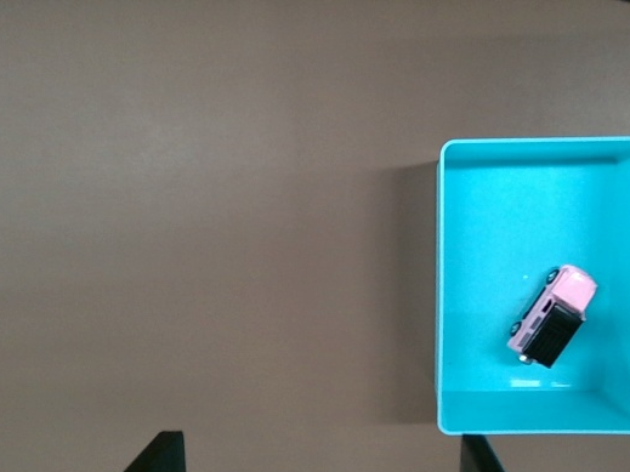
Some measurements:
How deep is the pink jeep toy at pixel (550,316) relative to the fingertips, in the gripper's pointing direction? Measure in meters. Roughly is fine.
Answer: 0.35m
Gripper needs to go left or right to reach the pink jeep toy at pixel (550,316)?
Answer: right
